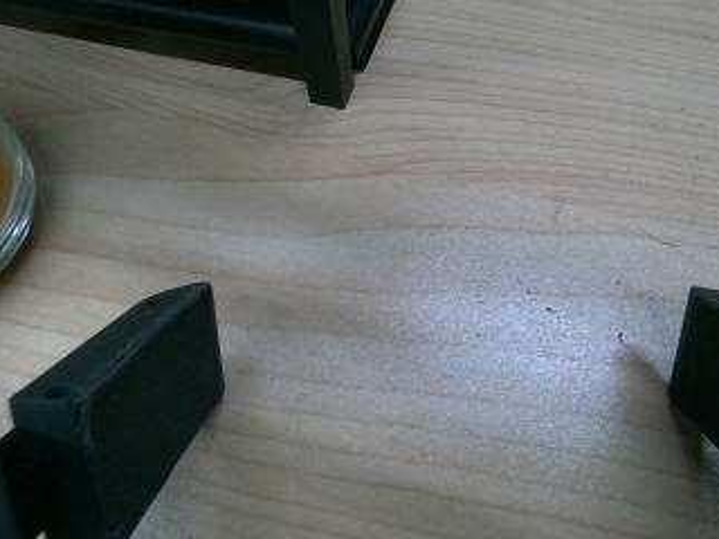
depth to the surface at (479, 349) - 5 inches
estimated 3D distance, the surface at (221, 201) to the surface at (158, 337) - 4 inches
sensor-to-surface at (479, 108) distance - 7 inches
distance from camera to the surface at (68, 205) - 7 inches
